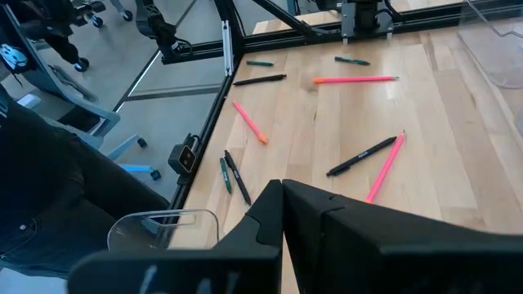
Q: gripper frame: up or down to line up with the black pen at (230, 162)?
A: Shift down.
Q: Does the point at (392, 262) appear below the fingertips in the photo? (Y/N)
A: Y.
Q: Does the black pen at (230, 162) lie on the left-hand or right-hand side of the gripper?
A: Looks like left.
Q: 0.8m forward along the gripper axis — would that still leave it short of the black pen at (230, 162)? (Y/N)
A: N
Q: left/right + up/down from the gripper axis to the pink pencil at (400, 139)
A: You'd move 0.238m right and 0.100m down.
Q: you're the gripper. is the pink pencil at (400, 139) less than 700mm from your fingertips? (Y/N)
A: Y
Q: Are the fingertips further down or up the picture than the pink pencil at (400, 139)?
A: In the picture, the fingertips appear further down.
